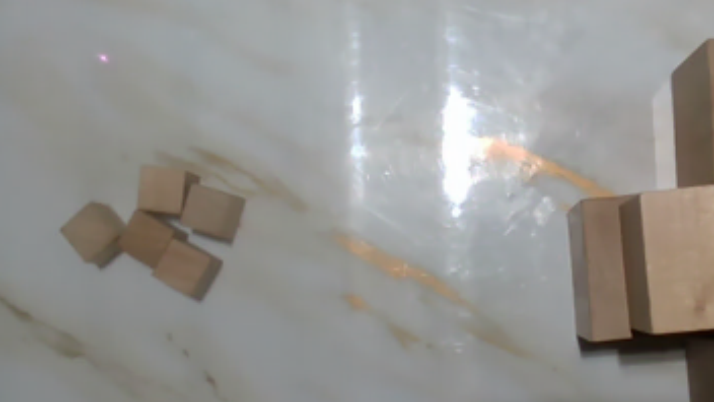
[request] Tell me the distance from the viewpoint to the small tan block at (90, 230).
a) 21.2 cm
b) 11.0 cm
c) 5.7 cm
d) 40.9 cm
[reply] d
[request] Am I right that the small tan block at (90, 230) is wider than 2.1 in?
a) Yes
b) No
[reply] b
